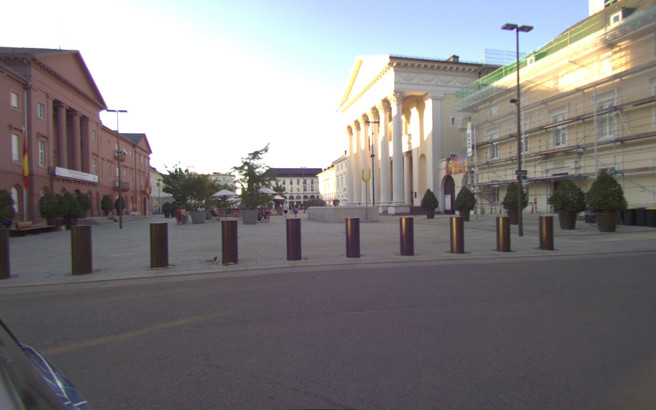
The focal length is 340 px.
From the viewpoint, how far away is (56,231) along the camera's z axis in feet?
81.5

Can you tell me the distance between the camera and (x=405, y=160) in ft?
169

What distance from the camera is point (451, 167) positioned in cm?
4076

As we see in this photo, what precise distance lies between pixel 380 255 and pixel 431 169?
37.0 meters

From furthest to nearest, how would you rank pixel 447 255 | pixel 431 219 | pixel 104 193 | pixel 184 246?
1. pixel 104 193
2. pixel 431 219
3. pixel 184 246
4. pixel 447 255

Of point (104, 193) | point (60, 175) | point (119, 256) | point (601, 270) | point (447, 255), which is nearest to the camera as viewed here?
point (601, 270)

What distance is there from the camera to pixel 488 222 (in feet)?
86.7

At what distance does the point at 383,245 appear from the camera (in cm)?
1134

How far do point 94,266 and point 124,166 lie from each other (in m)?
64.6

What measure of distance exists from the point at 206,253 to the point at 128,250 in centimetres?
391

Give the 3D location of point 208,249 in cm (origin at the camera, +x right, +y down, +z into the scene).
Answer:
(-371, 143, 1104)

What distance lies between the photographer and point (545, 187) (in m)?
27.8

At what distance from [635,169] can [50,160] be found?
2079 inches

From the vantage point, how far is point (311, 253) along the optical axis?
9790mm

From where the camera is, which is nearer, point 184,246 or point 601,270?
point 601,270

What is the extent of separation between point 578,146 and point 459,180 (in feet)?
51.6

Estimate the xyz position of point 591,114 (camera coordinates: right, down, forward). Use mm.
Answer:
(18344, -5892, 23270)

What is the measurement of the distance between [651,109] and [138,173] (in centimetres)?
7778

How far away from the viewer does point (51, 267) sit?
8.59m

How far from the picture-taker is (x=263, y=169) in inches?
1096

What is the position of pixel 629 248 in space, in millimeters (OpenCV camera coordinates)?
(9292, 1325, 10342)

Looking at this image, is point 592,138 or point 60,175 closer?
point 592,138

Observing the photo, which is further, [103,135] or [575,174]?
[103,135]
